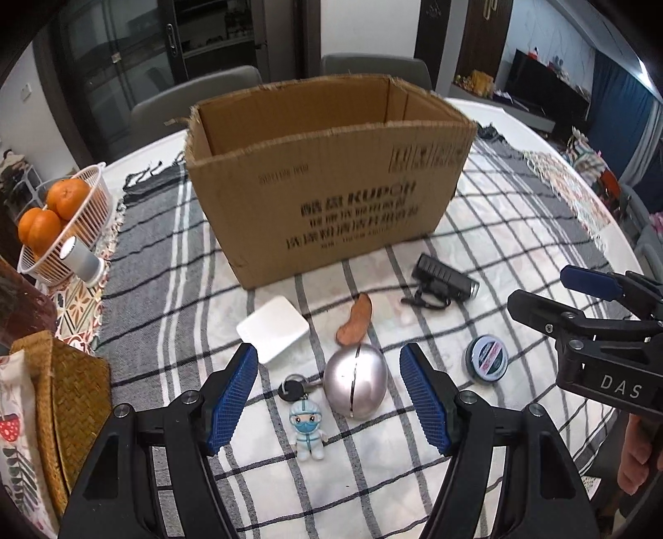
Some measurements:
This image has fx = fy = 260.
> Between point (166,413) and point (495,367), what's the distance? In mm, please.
That's roughly 250 mm.
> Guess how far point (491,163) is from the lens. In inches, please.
Approximately 15.4 in.
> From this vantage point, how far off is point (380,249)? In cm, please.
27.9 cm or so.
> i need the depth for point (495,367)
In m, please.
Point (495,367) sits about 0.193 m away.
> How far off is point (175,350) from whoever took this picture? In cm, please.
Close to 21.8 cm.
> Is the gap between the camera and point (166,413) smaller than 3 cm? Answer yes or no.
no
